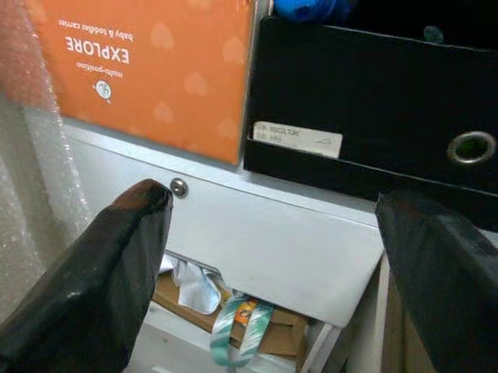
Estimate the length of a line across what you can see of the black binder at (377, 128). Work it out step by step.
Real span ~ 12.0 cm
Edges: (366, 199), (392, 37)
Span in the image = sqrt((392 - 366)**2 + (199 - 37)**2) = 164 px
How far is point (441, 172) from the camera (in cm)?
22.0
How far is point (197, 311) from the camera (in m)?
0.42
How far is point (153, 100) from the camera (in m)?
0.28
